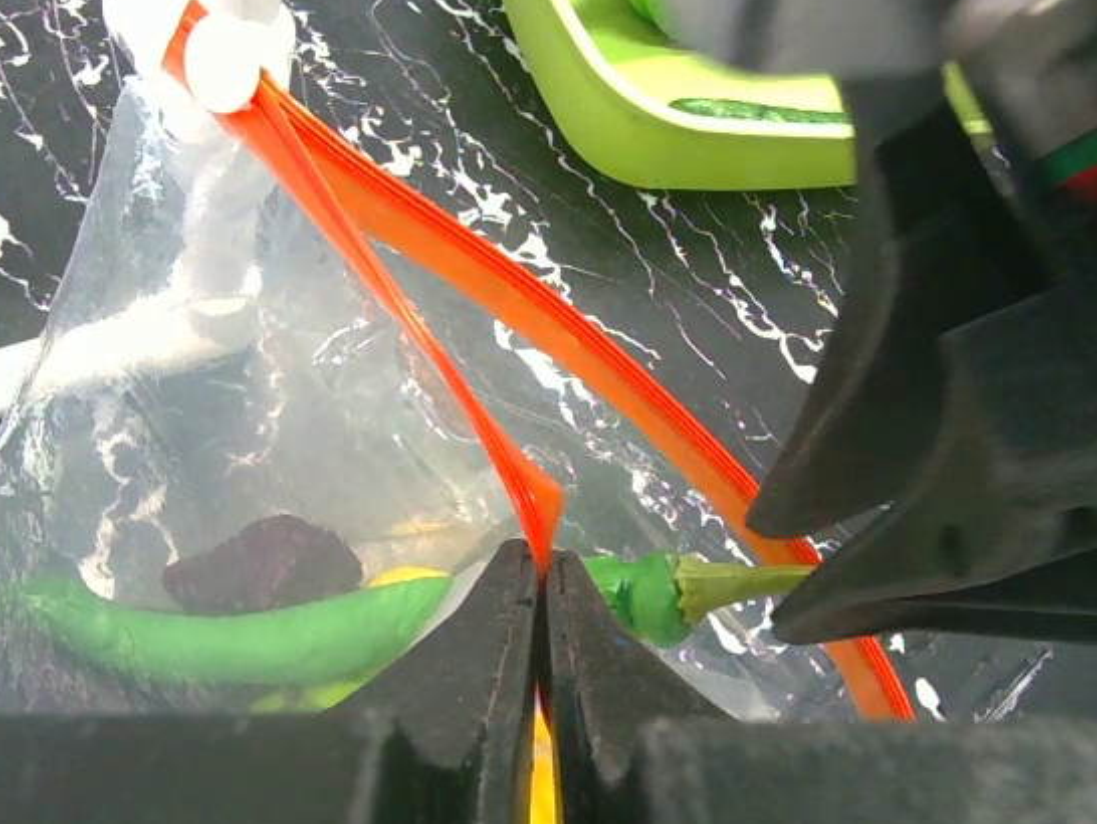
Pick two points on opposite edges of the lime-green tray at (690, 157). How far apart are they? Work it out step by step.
True size ≈ 21.7 cm
Edges: (512, 25), (836, 185)
Apparent size = √((836 − 512)² + (185 − 25)²) = 361 px
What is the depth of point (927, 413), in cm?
15.4
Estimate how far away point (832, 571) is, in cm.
15.9
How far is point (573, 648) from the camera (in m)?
0.097
